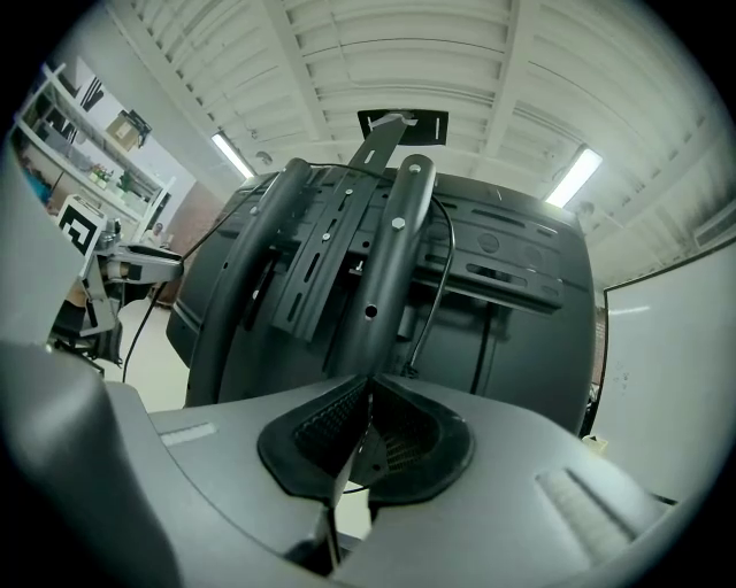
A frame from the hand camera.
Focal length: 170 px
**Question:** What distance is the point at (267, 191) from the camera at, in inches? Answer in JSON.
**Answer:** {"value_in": 9.2}

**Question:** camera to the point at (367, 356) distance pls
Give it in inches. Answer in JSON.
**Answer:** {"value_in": 5.2}

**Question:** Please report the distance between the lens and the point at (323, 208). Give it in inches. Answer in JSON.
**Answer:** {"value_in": 10.2}

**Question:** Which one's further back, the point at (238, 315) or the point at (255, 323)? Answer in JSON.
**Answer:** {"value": "point at (255, 323)"}

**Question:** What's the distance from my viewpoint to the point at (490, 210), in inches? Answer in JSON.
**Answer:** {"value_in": 11.8}

